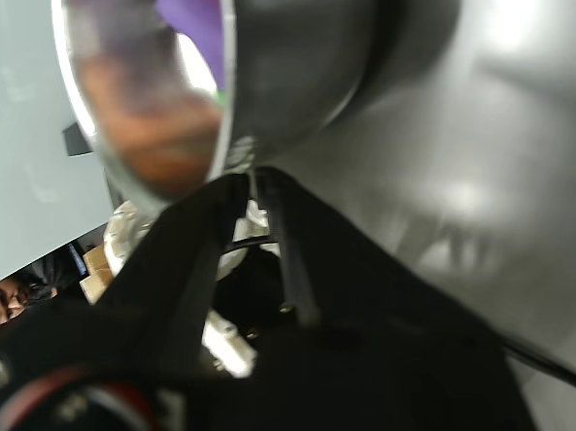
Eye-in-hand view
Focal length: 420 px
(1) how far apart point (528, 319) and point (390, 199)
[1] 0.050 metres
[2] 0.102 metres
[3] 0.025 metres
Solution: [2]
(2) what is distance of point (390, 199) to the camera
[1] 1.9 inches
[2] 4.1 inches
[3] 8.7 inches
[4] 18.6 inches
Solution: [3]
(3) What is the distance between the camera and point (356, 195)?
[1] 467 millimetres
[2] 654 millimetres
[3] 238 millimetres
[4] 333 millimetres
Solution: [3]
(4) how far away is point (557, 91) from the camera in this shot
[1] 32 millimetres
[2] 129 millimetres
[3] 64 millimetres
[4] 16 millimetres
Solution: [2]
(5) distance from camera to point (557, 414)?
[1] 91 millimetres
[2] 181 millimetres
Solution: [2]
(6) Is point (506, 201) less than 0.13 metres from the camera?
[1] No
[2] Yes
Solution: [1]
